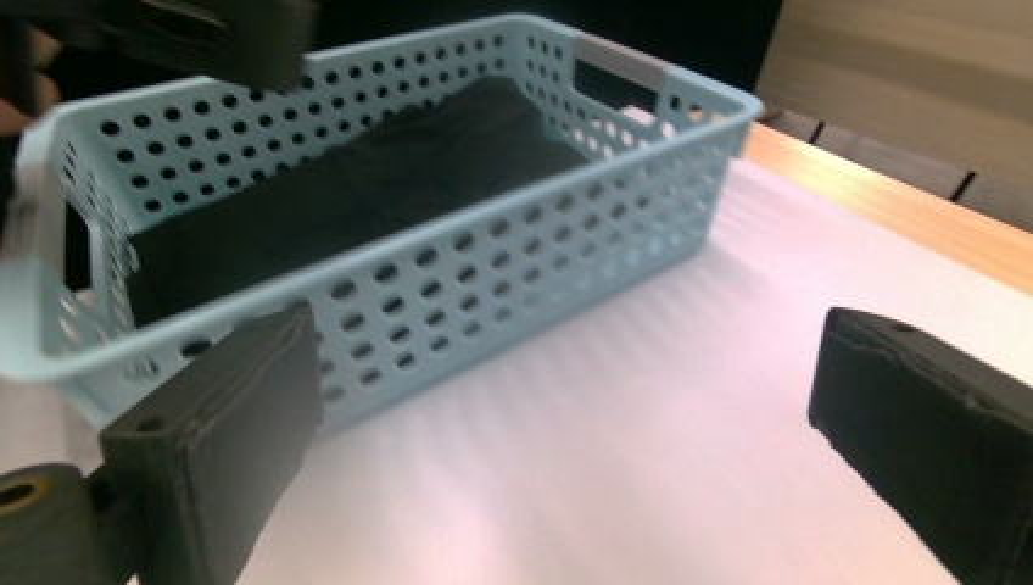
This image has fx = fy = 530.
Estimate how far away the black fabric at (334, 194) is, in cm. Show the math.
Actual size ≈ 23.7 cm
Endpoints: (142, 265), (540, 119)
Size in pixels = √((540 - 142)² + (265 - 119)²) = 424 px
Depth = focal length × actual size / size in pixels = 530 × 23.7 / 424 = 29.6 cm
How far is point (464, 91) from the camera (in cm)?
35.1
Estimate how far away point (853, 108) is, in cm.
124.7
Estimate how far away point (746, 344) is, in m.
0.243
